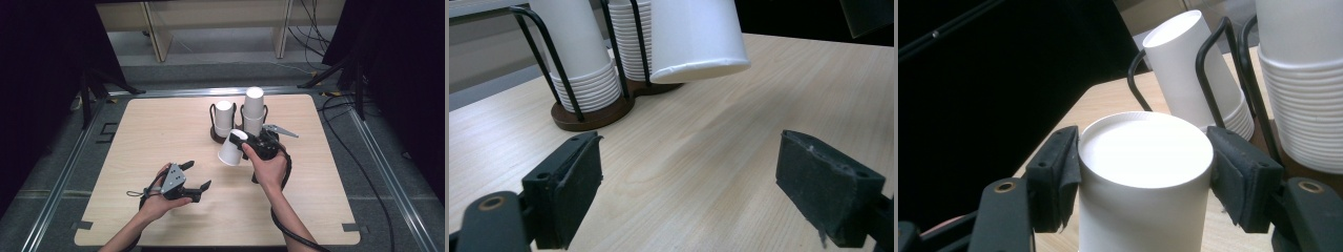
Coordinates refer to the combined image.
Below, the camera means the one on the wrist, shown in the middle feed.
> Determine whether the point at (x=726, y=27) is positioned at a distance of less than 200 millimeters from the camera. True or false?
True
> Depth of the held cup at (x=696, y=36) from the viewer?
152 millimeters
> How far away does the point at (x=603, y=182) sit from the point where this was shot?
195 millimeters
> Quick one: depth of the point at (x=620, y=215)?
167 millimeters
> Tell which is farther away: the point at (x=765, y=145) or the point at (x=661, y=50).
The point at (x=765, y=145)
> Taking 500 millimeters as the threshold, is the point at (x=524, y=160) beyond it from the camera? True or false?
False
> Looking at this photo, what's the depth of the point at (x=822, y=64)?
335 millimeters
